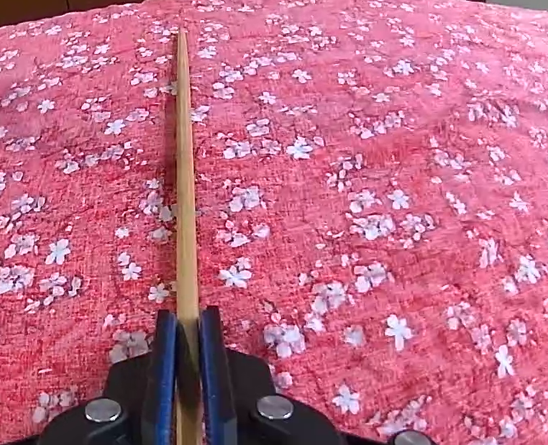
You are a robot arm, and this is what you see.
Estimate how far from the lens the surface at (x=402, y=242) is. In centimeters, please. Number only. 15.6
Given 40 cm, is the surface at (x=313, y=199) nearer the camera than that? yep
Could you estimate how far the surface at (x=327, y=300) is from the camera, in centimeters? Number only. 13.8
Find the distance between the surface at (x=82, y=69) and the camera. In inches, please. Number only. 8.4
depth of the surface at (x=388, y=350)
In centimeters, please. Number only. 12.8
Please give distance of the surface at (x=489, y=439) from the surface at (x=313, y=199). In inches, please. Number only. 4.1
